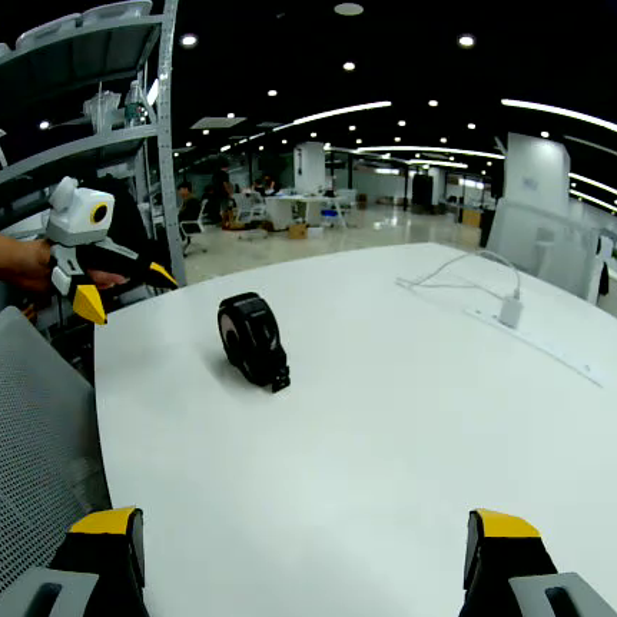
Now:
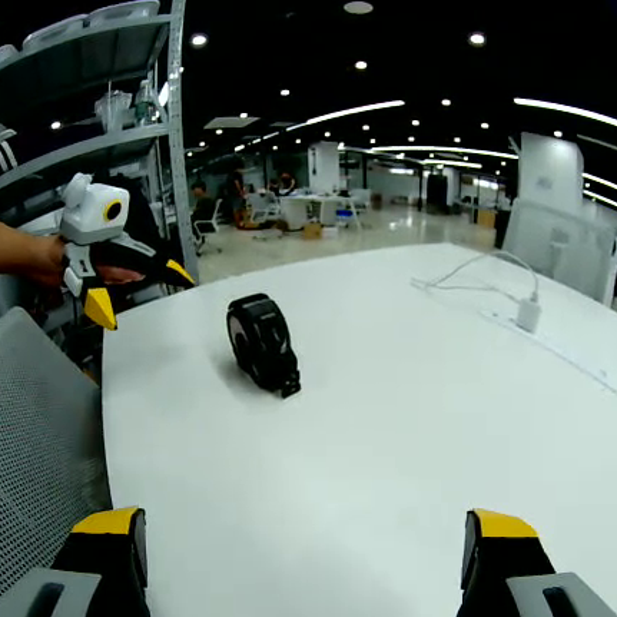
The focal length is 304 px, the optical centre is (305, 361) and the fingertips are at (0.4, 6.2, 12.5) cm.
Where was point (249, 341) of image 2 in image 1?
[240, 338]
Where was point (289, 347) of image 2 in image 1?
[279, 343]
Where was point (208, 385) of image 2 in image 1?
[200, 382]
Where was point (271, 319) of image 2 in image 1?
[261, 317]
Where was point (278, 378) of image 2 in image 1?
[268, 374]
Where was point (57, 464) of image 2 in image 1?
[52, 462]
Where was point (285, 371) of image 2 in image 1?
[275, 367]
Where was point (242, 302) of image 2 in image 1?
[233, 301]
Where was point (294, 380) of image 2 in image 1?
[284, 376]
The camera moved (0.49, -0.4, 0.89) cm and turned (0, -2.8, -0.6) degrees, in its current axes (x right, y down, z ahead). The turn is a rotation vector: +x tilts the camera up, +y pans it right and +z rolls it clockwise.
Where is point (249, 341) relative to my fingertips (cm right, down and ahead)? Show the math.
In image 1: (240, 338)
Lens distortion: small
Corrected for the turn = (240, 338) rotated by (0, 2.8, 0.6) degrees = (256, 338)
Shift in x = 256 - 249 = 7 px, too small to triangulate
Estimated depth ≈ 30.4 cm
Right of the camera = (x - centre x) * depth / focal length = (249 - 305) * 30.4 / 304 = -5.6 cm
Down from the camera = (y - centre y) * depth / focal length = (341 - 361) * 30.4 / 304 = -2.0 cm
From the fingertips = (right, down, depth) - fingertips = (-5.6, -2.0, 30.4) - (0.4, 6.2, 12.5) = (-6.0, -8.2, 17.9) cm
Between the fingers? no
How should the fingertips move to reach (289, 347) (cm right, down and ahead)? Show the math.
In image 1: (279, 343)
Lens distortion: small
Corrected for the turn = (279, 343) rotated by (0, 2.8, 0.6) degrees = (294, 343)
Shift in x = 294 - 289 = 5 px, too small to triangulate
Estimated depth ≈ 30.5 cm
Right of the camera = (x - centre x) * depth / focal length = (289 - 305) * 30.5 / 304 = -1.6 cm
Down from the camera = (y - centre y) * depth / focal length = (347 - 361) * 30.5 / 304 = -1.4 cm
From the fingertips = (right, down, depth) - fingertips = (-1.6, -1.4, 30.5) - (0.4, 6.2, 12.5) = (-2.0, -7.6, 18.0) cm
Between the fingers? no
